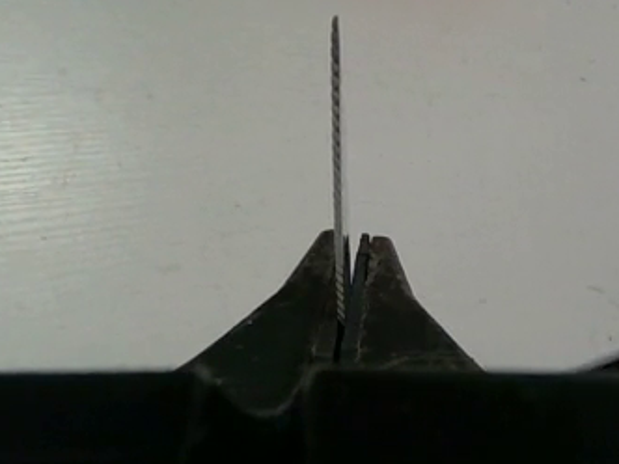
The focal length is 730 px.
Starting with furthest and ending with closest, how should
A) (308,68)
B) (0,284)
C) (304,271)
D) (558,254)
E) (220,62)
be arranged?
(558,254)
(308,68)
(220,62)
(0,284)
(304,271)

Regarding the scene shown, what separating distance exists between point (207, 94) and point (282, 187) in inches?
2.41

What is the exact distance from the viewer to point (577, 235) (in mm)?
505

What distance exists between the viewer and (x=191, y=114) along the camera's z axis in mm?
366

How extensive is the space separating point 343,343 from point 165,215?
27.3cm

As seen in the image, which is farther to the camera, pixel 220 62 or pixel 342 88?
pixel 342 88

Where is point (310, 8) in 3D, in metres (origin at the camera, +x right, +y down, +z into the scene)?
(0.001, -0.128, 0.413)

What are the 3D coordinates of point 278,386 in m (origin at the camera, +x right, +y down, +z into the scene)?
(-0.003, 0.015, 0.076)

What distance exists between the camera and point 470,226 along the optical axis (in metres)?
0.454

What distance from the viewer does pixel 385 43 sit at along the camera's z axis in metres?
0.437

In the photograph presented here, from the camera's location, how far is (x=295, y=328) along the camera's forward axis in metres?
0.095

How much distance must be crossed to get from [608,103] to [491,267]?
0.196 metres

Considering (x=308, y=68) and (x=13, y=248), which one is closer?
(x=13, y=248)

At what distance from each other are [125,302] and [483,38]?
297mm

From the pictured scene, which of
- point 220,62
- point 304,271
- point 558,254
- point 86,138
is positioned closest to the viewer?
point 304,271

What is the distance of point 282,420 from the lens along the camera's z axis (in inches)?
1.97

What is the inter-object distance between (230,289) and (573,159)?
287 mm

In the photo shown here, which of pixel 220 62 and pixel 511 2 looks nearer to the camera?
pixel 220 62

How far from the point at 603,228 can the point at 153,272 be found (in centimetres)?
33.7

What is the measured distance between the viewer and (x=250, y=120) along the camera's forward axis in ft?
1.258

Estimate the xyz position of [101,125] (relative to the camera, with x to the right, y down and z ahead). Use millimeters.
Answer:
(-94, -49, 342)

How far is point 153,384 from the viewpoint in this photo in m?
0.036

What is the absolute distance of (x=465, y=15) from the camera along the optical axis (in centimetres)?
47.9
